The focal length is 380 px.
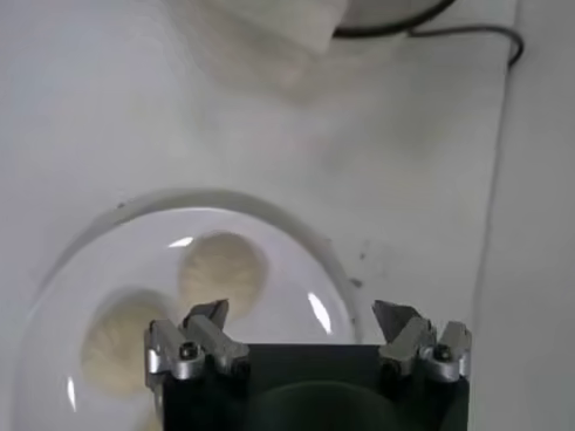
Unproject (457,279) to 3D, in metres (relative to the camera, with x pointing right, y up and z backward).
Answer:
(0.187, -0.070, -0.423)

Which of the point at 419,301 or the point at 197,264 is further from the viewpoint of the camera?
the point at 419,301

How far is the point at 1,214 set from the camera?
0.34m

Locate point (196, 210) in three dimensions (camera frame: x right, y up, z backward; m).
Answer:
(-0.085, 0.005, -0.354)

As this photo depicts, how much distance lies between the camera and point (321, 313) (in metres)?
0.38

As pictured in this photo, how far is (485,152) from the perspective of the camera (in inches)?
17.54

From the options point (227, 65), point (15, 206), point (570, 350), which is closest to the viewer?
point (15, 206)

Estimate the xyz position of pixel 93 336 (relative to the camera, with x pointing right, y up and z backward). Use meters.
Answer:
(-0.174, -0.108, -0.339)

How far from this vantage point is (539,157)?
0.46 metres

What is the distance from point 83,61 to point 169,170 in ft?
0.44

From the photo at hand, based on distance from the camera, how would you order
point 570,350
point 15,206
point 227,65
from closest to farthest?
1. point 15,206
2. point 227,65
3. point 570,350

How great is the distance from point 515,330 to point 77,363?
45.2 centimetres

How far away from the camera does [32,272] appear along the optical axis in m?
0.34

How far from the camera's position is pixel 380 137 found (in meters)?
0.42

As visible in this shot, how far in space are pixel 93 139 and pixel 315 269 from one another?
24.7 cm

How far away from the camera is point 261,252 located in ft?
1.21

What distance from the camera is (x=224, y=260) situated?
0.37 metres

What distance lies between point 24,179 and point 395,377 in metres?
0.36

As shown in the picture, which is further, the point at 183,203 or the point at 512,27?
the point at 512,27

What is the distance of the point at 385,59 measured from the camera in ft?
1.42

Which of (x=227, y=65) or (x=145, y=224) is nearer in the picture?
(x=145, y=224)

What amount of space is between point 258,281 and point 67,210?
19.0 cm

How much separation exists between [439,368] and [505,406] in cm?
35.6
